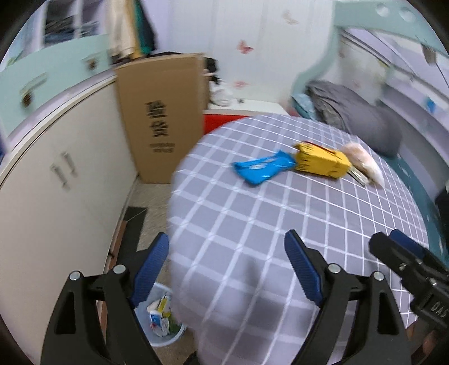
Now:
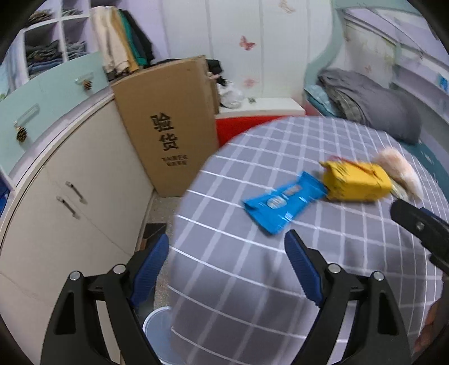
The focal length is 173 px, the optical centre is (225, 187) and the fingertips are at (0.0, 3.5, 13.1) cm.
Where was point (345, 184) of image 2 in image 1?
[308, 156]
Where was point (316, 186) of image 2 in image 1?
[288, 159]
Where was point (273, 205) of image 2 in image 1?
[255, 168]
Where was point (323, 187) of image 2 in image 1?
[293, 160]
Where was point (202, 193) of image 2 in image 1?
[201, 155]
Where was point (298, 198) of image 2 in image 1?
[273, 165]
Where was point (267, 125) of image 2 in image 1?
[253, 117]
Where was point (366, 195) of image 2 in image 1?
[329, 172]
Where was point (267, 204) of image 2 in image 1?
[250, 167]
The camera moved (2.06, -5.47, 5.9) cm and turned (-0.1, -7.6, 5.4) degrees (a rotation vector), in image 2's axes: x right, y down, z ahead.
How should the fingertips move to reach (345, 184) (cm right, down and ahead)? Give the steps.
Match in image 1: (308, 156)
Lens distortion: too large to triangulate
Depth by eye: about 15.3 cm
Right of the camera: about 12.7 cm
Down from the camera: about -0.4 cm
Offset = (right, down, depth) - fingertips = (12.7, -0.4, 15.3) - (0.0, 3.5, 13.1) = (12.7, -3.9, 2.2) cm
Between the fingers? no
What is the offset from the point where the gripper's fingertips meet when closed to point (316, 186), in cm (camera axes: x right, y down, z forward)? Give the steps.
Match in image 1: (288, 159)
Lens distortion: too large to triangulate
Depth by eye: about 18.3 cm
Right of the camera: about 10.6 cm
Down from the camera: about -0.1 cm
Offset = (right, down, depth) - fingertips = (10.6, -0.1, 18.3) - (0.0, 3.5, 13.1) = (10.6, -3.6, 5.2) cm
Between the fingers? no
